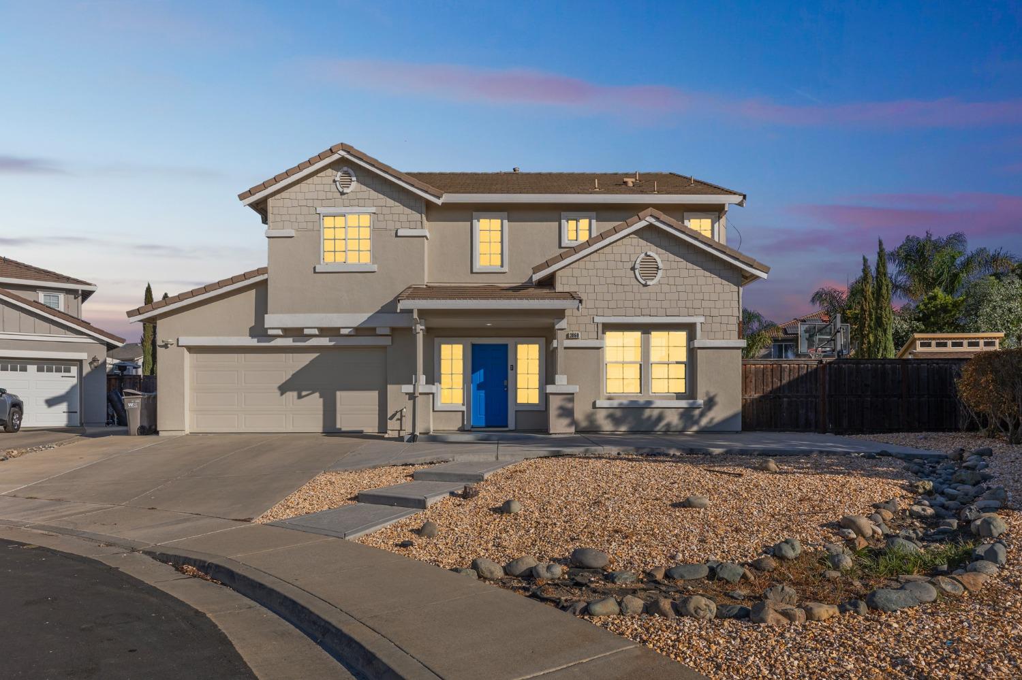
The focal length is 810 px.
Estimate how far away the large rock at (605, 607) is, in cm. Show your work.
Edge pixels: (587, 609), (619, 605)
Physical size ≈ 24.9 cm
Size in the image = √((619 − 587)² + (609 − 605)²) = 32 px
Distance from the camera = focal length × physical size / size in the image = 810 × 24.9 / 32 = 630.3 cm
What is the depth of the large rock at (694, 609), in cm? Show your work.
Edge pixels: (678, 603), (716, 613)
Physical size ≈ 30.0 cm
Size in the image = √((716 − 678)² + (613 − 603)²) = 39 px
Distance from the camera = focal length × physical size / size in the image = 810 × 30.0 / 39 = 623.1 cm
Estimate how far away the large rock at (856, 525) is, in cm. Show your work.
Edge pixels: (842, 518), (872, 535)
Physical size ≈ 38.5 cm
Size in the image = √((872 − 842)² + (535 − 518)²) = 34 px
Distance from the camera = focal length × physical size / size in the image = 810 × 38.5 / 34 = 917.2 cm
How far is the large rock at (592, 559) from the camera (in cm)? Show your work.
Edge pixels: (570, 559), (609, 559)
Physical size ≈ 37.8 cm
Size in the image = 609 − 570 = 39 px
Distance from the camera = focal length × physical size / size in the image = 810 × 37.8 / 39 = 785.1 cm
